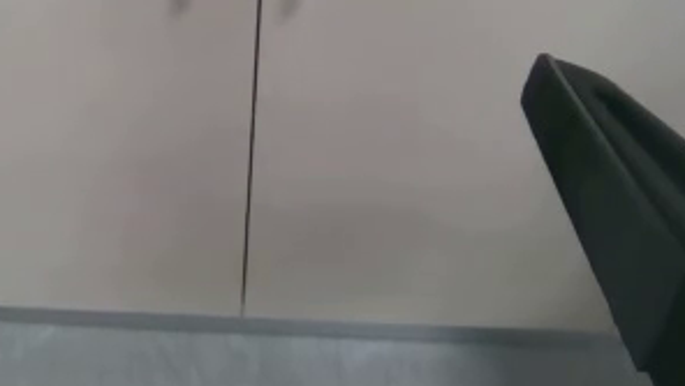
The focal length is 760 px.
By my estimate, the cabinet doors near (241, 42) are 48 cm from the camera.
In the real scene, the surface at (582, 310) and the cabinet doors near (241, 42) are separated by 42 cm, point to point.
From the viewpoint of this photo, the surface at (524, 3) is 48 cm away.
Looking through the camera, the surface at (593, 352) is about 94 cm away.
The camera is separated from the surface at (28, 15) by 45 cm.
The camera is separated from the surface at (582, 310) by 74 cm.
Measured point to point, the surface at (28, 15) and the surface at (40, 364) are 51 cm apart.
Seen from the camera, the surface at (146, 199) lies at a depth of 58 cm.
